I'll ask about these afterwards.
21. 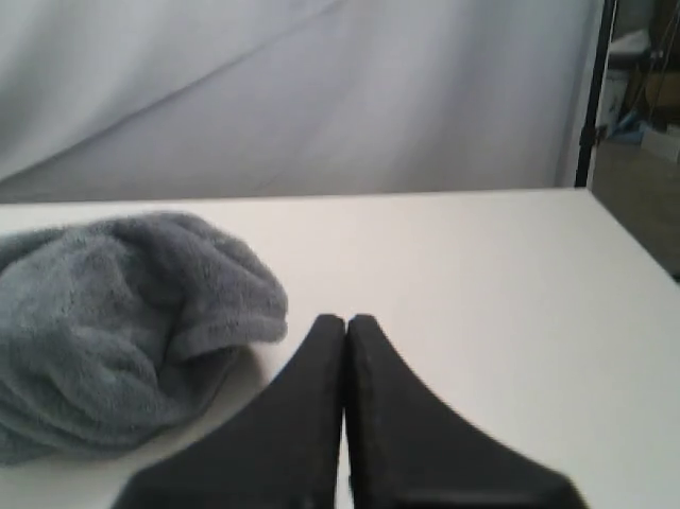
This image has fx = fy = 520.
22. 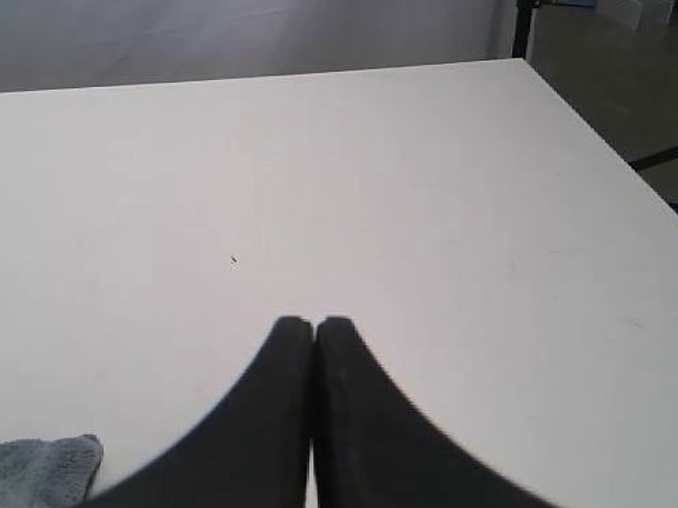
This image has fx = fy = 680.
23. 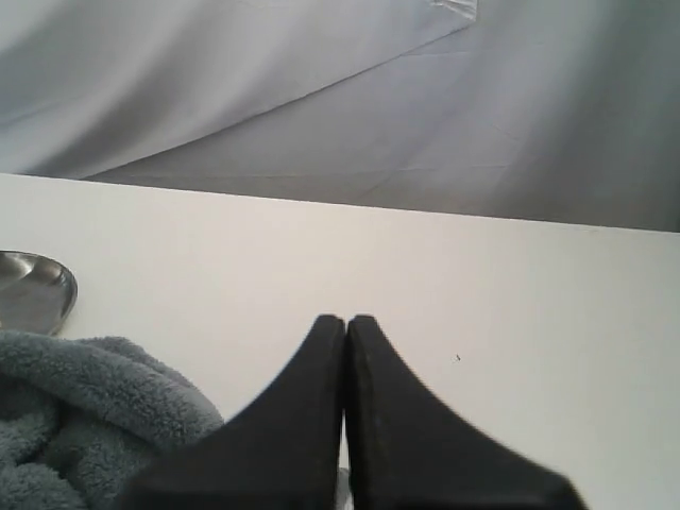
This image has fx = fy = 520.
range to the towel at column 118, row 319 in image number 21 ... 337 millimeters
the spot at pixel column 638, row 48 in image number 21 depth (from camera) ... 3112 millimeters
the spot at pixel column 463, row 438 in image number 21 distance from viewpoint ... 67 millimeters
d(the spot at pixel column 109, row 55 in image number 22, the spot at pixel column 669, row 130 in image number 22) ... 1776 millimeters
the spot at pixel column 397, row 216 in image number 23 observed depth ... 699 millimeters
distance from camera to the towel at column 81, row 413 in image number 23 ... 217 millimeters
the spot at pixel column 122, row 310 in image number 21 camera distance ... 340 millimeters
